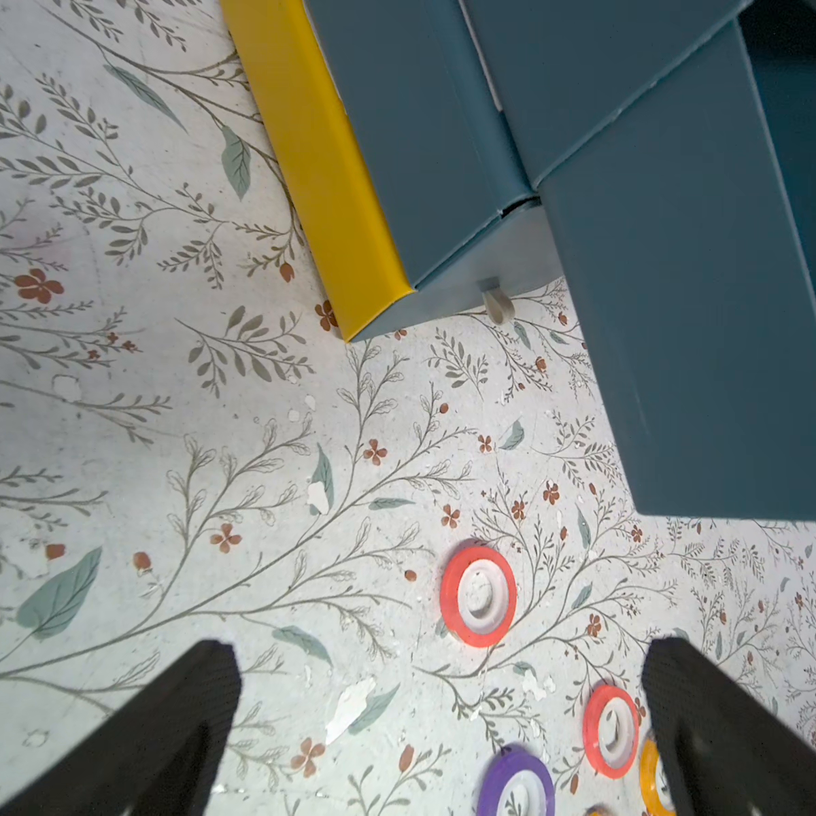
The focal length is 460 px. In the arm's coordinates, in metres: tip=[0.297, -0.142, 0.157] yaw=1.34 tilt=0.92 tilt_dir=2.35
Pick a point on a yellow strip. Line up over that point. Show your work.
Yellow strip: at (301, 106)
Going straight down, the gripper lands at: (269, 594)
Gap right in the image ~ -0.019 m (measured in the arm's xy plane; from this camera angle, the point appears right of the landing spot)
Gap up in the image ~ 0.213 m
Image right, in the arm's axes = (cos(yaw), sin(yaw)) = (cos(1.34), sin(1.34)) = (0.229, 0.973)
Image up, in the arm's axes = (-sin(yaw), cos(yaw)) = (-0.973, 0.229)
Move = gap right * image right + gap up * image up = -0.019 * (0.229, 0.973) + 0.213 * (-0.973, 0.229) = (-0.212, 0.030) m
Target = tip + move = (0.297, -0.142) + (-0.212, 0.030) = (0.085, -0.112) m
Length of the move = sqrt((-0.212)**2 + 0.030**2) = 0.214 m
Lined up before the move (within 0.02 m)? 0.214 >= 0.02, so no
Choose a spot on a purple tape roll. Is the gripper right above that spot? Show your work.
Purple tape roll: at (514, 763)
Going straight down, the gripper lands at: (269, 594)
Gap right in the image ~ 0.149 m
Gap up in the image ~ -0.098 m
Image right, in the arm's axes = (cos(yaw), sin(yaw)) = (cos(1.34), sin(1.34)) = (0.229, 0.973)
Image up, in the arm's axes = (-sin(yaw), cos(yaw)) = (-0.973, 0.229)
Move = gap right * image right + gap up * image up = 0.149 * (0.229, 0.973) + (-0.098) * (-0.973, 0.229) = (0.129, 0.123) m
Target = tip + move = (0.297, -0.142) + (0.129, 0.123) = (0.426, -0.019) m
Length of the move = sqrt(0.129**2 + 0.123**2) = 0.178 m
Lined up (within 0.02 m)? 0.178 >= 0.02, so no
